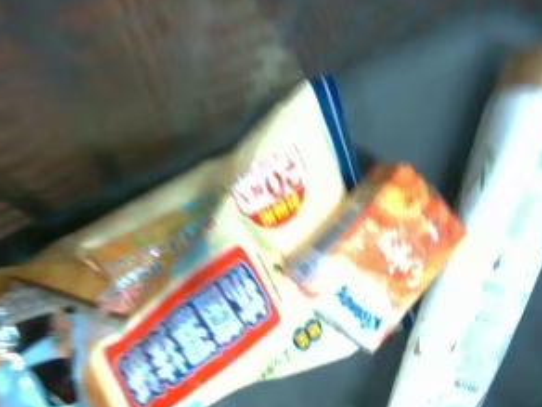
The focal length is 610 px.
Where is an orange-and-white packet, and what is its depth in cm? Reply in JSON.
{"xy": [368, 266], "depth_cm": 26.8}
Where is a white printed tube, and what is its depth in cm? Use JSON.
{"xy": [531, 129], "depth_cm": 29.2}
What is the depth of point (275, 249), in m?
0.281
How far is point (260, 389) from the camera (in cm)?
31.8
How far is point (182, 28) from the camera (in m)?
0.155
